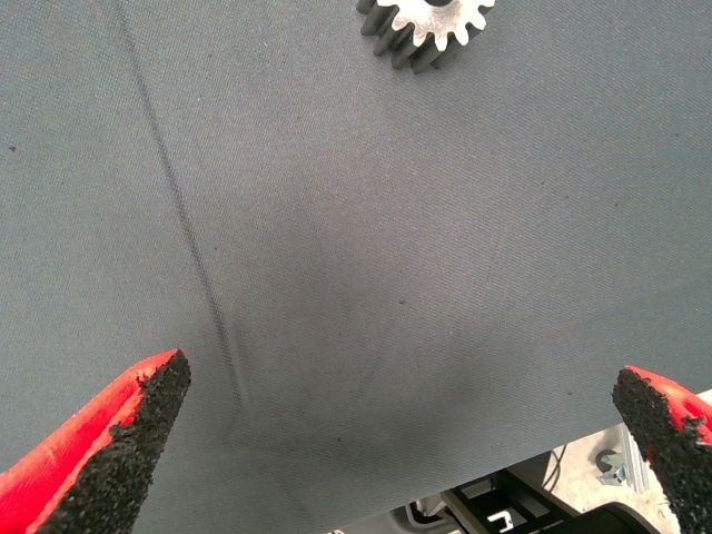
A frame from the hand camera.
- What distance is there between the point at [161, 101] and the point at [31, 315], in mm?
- 83 mm.
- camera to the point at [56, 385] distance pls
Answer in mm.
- 146 mm.
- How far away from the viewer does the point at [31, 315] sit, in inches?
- 5.6 in.
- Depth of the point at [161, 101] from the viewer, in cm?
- 14.1 cm.
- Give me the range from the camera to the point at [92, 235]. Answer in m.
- 0.142 m.
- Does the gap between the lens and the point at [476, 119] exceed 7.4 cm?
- Yes.
